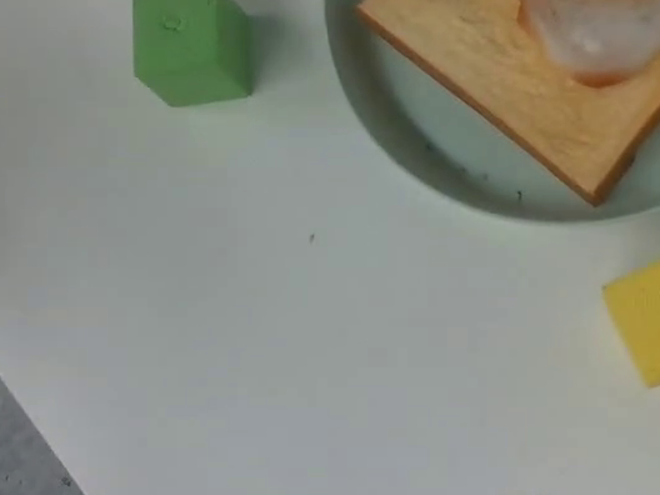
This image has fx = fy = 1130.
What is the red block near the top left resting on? The block is green, on a white surface
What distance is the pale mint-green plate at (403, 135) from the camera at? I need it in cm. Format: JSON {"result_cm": 42.8}
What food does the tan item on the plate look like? A slice of bread
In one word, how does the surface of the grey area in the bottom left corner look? Speckled
